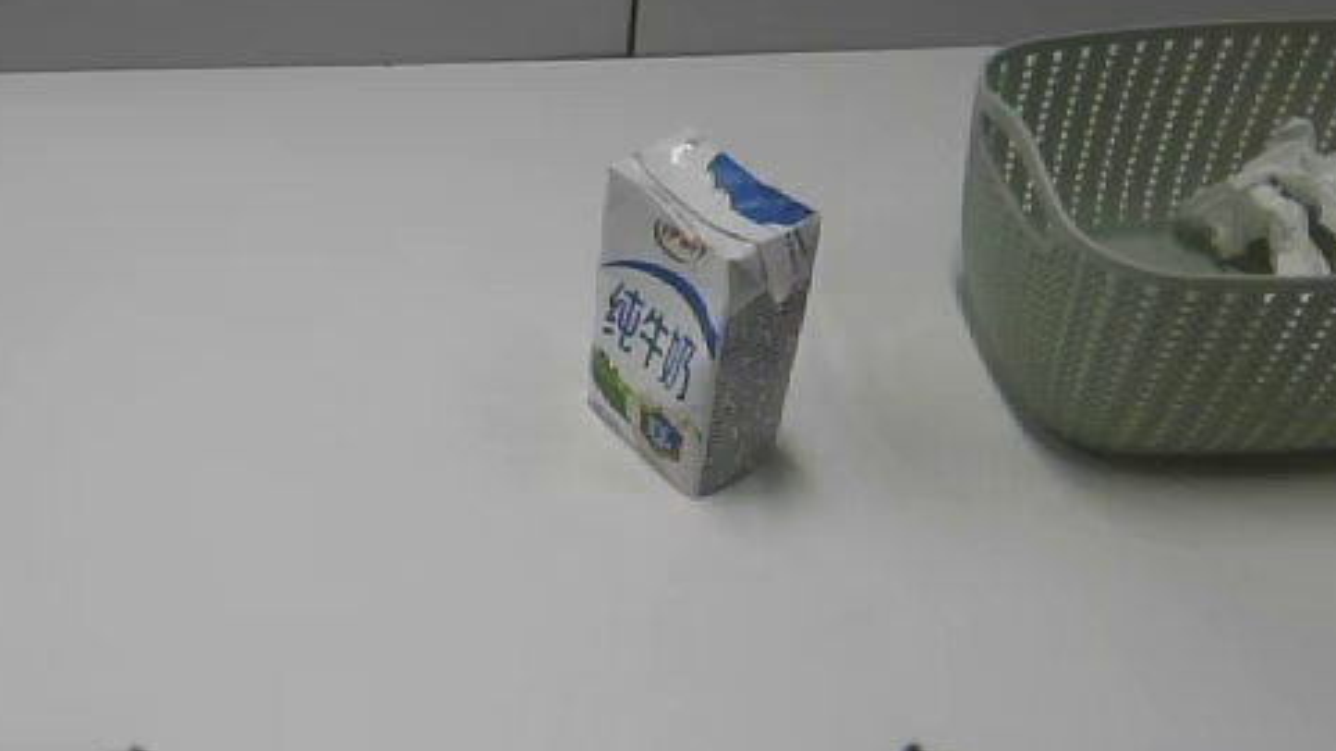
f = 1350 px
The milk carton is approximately 0.072 m in width.
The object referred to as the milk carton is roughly 0.113 m long.
